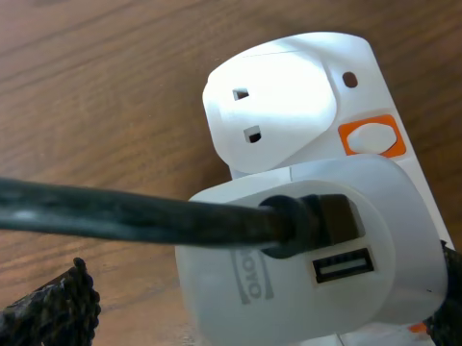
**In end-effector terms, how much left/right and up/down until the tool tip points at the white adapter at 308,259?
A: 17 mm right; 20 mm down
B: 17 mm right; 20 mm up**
B: 17 mm right; 20 mm up

